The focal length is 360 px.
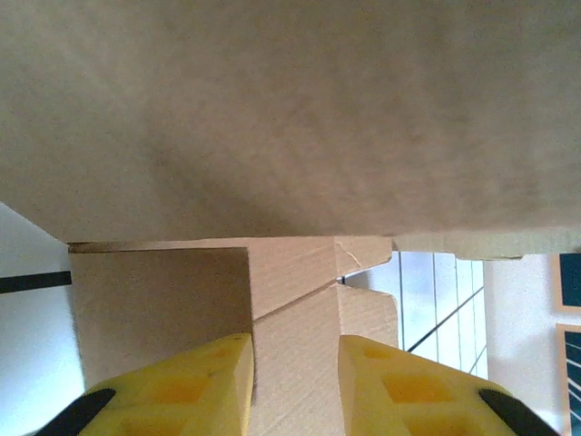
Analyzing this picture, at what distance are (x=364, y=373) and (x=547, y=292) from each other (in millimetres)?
678

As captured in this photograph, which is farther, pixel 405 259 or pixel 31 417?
pixel 405 259

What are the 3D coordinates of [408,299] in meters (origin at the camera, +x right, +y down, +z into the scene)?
(0.108, 0.071, 0.322)

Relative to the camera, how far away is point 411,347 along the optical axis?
0.322m

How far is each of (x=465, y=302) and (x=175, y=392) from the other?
1.687 ft

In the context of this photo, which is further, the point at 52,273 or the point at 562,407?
the point at 562,407

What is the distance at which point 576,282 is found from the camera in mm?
575

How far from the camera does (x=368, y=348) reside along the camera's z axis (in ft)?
0.263

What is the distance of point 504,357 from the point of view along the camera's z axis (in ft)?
2.052

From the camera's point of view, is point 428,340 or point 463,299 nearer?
point 428,340

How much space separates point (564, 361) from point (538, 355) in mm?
34

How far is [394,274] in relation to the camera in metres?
0.297

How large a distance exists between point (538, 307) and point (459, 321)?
0.238 m

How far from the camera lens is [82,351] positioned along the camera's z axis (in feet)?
0.349

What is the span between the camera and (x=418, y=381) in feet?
0.228

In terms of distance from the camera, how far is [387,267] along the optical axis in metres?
0.286

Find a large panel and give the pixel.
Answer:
(290,119)

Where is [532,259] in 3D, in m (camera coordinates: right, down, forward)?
(0.416, 0.067, 0.608)
